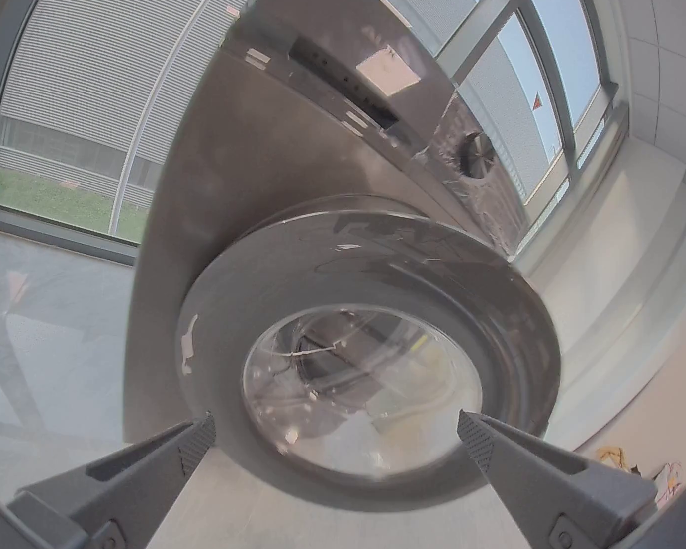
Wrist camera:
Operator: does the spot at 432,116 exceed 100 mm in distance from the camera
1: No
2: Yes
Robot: 2
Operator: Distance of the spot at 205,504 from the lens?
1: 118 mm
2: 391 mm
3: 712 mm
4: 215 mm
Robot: 2
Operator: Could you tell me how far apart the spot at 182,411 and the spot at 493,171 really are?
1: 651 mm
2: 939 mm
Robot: 1
